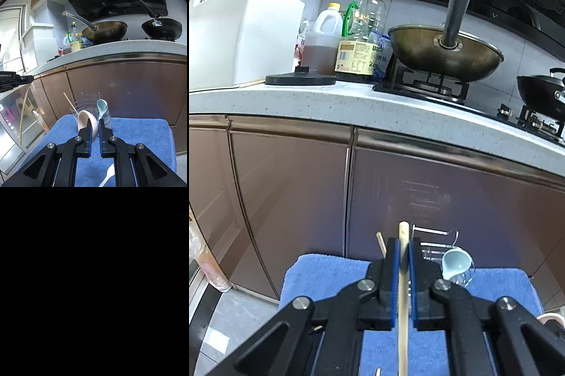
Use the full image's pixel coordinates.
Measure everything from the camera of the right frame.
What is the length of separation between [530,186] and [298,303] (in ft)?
1.376

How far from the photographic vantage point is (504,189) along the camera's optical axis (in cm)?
33.9

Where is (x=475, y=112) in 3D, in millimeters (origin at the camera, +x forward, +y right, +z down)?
(343, 179, -144)

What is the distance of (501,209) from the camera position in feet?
1.186

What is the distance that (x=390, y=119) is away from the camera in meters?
0.290

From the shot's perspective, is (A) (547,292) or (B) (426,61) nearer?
(B) (426,61)

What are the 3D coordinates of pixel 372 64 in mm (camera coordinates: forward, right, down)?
(472, -19, -312)

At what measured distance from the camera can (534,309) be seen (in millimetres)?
335

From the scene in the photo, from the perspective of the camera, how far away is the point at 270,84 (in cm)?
31.5

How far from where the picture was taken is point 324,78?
0.335 m

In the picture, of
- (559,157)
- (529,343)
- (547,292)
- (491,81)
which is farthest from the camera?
(491,81)

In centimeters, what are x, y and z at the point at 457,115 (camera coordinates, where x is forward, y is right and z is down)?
(27.9, 11.5, -10.7)

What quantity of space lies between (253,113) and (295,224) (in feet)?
0.797

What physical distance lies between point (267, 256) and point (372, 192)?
37.7 centimetres

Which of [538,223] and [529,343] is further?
[538,223]

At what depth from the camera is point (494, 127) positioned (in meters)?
0.277

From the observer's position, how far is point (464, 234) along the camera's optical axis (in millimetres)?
403

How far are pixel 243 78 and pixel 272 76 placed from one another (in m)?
0.060

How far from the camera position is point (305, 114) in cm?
29.6

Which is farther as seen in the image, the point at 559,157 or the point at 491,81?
the point at 491,81

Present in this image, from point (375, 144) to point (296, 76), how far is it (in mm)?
198

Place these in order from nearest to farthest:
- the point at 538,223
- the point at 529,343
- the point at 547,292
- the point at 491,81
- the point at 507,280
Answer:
the point at 529,343 < the point at 538,223 < the point at 507,280 < the point at 547,292 < the point at 491,81

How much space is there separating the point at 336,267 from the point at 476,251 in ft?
1.037
